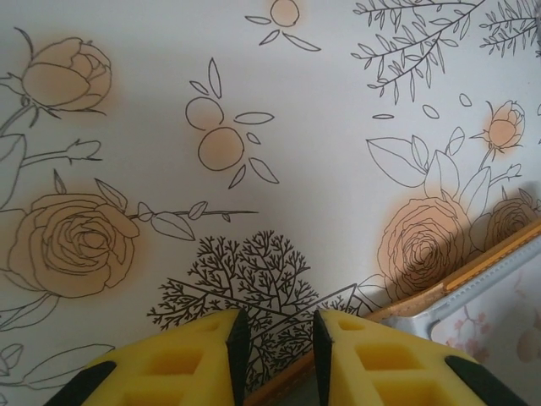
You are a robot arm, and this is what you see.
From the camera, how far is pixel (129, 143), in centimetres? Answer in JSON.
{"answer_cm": 8.2}
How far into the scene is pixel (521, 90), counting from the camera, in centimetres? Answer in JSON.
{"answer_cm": 12.1}
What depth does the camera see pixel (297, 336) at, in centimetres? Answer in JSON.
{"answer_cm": 10.1}
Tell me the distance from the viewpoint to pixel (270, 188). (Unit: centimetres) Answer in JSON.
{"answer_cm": 9.4}
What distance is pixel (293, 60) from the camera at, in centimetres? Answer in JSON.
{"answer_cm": 9.3}
